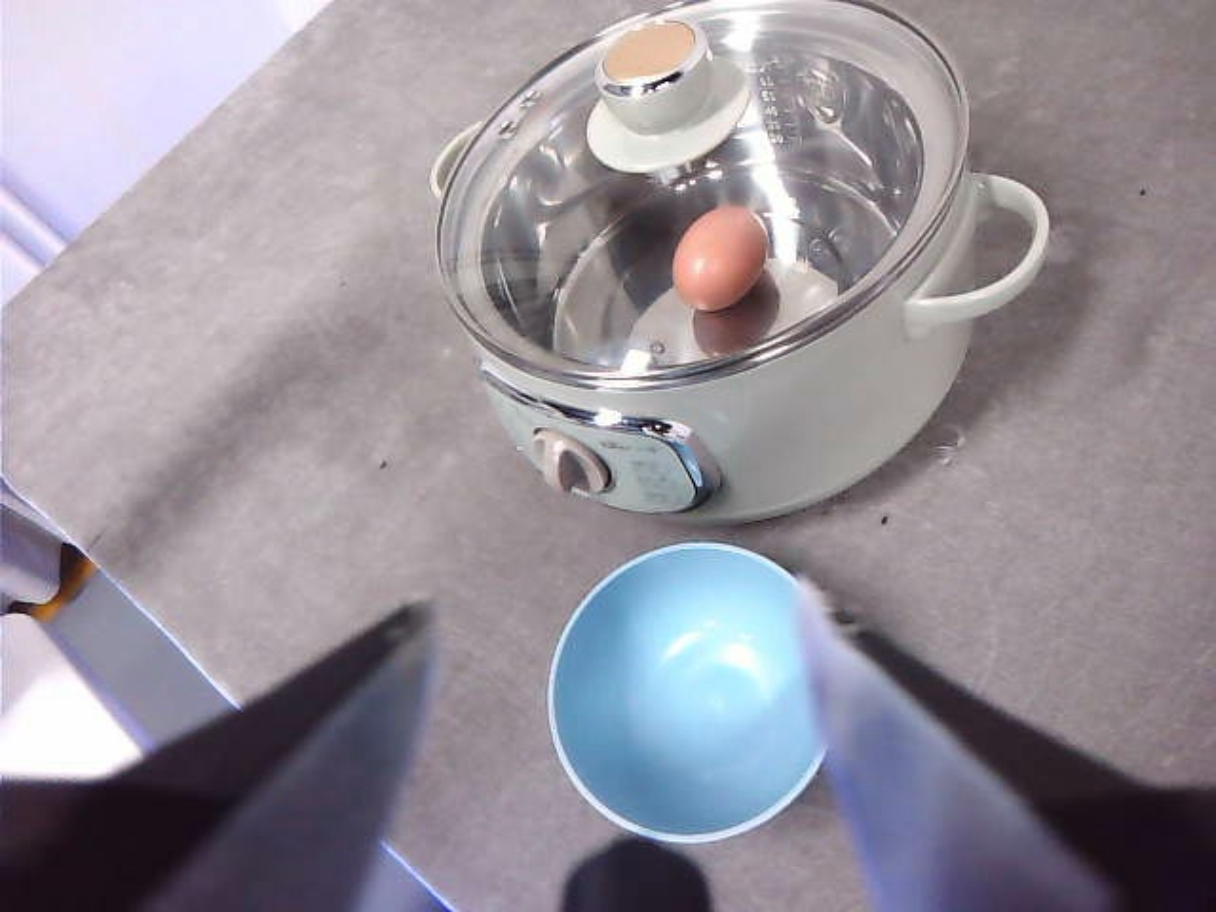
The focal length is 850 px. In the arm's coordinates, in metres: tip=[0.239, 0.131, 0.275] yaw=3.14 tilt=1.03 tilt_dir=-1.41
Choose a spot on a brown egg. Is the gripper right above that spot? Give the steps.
Brown egg: at (724, 257)
Where the gripper would land: (786, 906)
Offset right in the picture ≈ 0.009 m (as if seen from straight overhead; perspective puts the point's pixel left of the landing spot)
Offset up in the picture ≈ 0.267 m
Picture right, in the arm's axes = (cos(yaw), sin(yaw)) = (cos(3.14), sin(3.14)) = (-1.000, 0.002)
Picture up, in the arm's axes = (-sin(yaw), cos(yaw)) = (-0.002, -1.000)
Move = offset right * picture right + offset up * picture up = 0.009 * (-1.000, 0.002) + 0.267 * (-0.002, -1.000) = (-0.010, -0.267) m
Target = tip + move = (0.239, 0.131) + (-0.010, -0.267) = (0.229, -0.136) m
Distance to move = sqrt((-0.010)^2 + (-0.267)^2) = 0.267 m
Lined up (within 0.02 m)? 0.267 >= 0.02, so no
